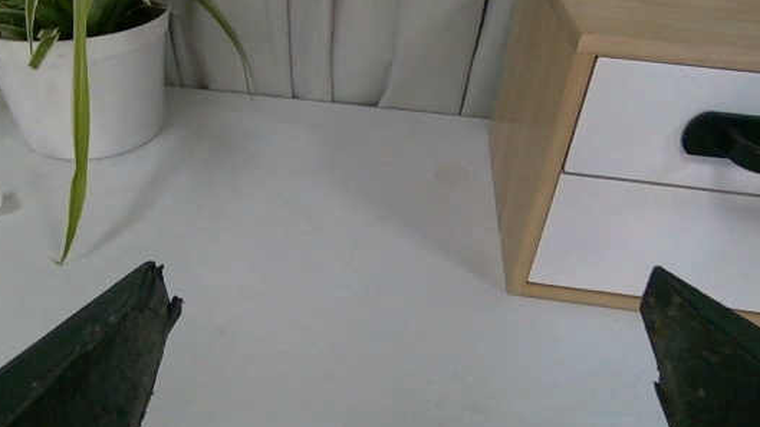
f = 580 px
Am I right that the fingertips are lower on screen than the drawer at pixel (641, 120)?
Yes.
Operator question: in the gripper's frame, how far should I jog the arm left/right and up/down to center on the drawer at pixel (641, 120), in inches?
The sideways and vertical offset from the gripper's axis to the drawer at pixel (641, 120) is 7 inches right and 3 inches down.
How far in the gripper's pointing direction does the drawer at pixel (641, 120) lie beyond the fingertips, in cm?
I'd say 25 centimetres.
